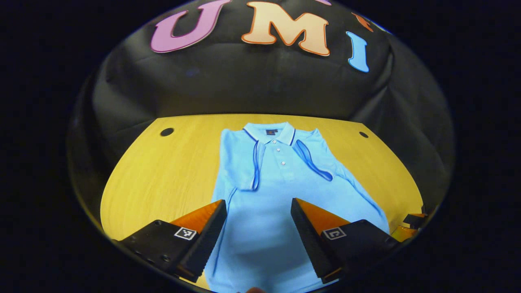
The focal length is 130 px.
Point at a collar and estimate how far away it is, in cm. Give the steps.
Location: (254, 129)
Edges: (244, 130), (294, 134)
Span in the image = √((294 - 244)² + (134 - 130)²) = 50 px
Actual span ≈ 14.6 cm
Depth = focal length × actual span / span in the image = 130 × 14.6 / 50 = 38.0 cm
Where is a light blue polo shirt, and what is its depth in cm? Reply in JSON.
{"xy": [281, 166], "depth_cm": 27.9}
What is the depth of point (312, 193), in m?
0.23
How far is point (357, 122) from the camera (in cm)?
56.6
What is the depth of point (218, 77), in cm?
37.1
